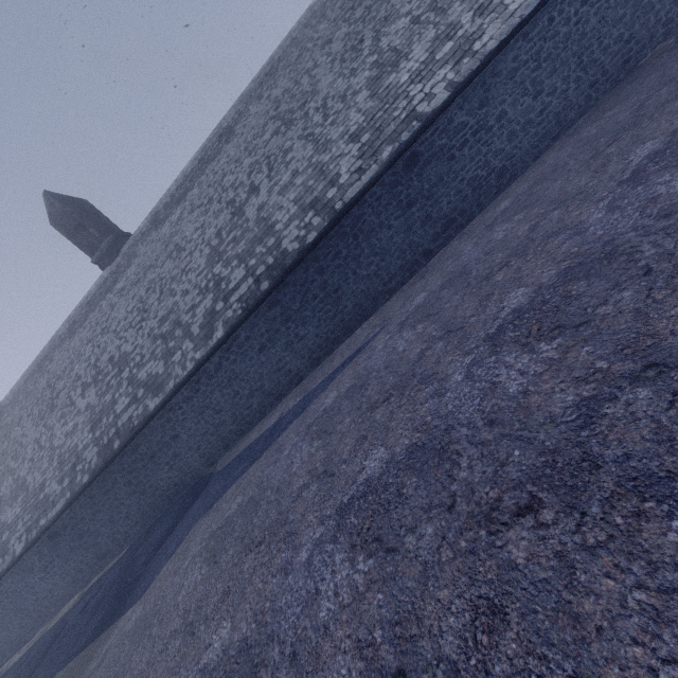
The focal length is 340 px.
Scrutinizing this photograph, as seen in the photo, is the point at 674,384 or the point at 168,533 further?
the point at 168,533

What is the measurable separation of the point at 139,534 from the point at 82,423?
497cm

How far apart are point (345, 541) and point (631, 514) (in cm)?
307

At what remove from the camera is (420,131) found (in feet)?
29.3

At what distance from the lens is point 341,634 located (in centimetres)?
340

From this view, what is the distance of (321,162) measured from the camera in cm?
1046

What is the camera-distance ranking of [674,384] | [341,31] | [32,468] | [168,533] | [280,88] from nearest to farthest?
1. [674,384]
2. [168,533]
3. [341,31]
4. [280,88]
5. [32,468]

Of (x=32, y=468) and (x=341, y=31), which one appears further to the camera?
(x=32, y=468)

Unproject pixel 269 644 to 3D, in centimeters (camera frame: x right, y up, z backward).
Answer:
(-83, -363, -403)

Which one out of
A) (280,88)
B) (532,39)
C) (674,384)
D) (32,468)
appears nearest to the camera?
(674,384)

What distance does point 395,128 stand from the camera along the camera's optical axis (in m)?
9.30

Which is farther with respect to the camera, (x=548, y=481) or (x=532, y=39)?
(x=532, y=39)

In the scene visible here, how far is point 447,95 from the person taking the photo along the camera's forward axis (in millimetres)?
8664

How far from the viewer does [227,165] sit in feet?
44.4

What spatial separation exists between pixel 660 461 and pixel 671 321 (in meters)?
1.46

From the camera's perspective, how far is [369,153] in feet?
31.4

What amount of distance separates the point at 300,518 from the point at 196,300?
8913 mm

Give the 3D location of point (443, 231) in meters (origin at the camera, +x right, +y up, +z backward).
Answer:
(3.05, 3.14, -9.90)

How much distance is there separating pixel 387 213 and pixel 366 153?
1791 mm

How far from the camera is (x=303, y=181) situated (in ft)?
34.9

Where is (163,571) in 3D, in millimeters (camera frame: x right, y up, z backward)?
(-4384, -5814, -8477)

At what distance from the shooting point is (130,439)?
11773mm

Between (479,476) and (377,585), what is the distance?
5.04ft
